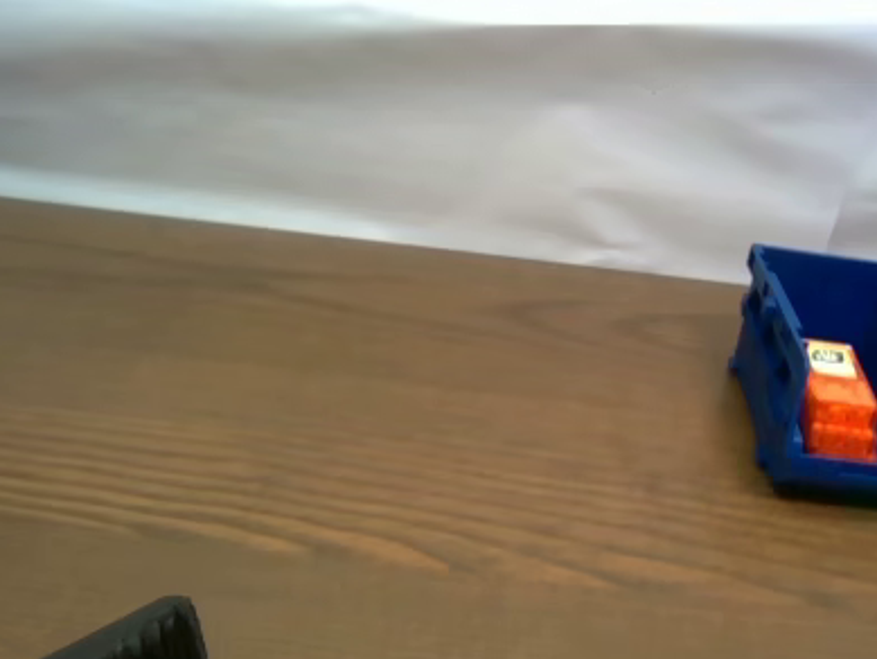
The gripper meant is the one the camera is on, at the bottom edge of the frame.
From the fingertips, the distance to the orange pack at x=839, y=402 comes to 33.9 cm.
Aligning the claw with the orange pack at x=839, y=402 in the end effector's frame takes 14.3 cm to the right and 11.3 cm down.
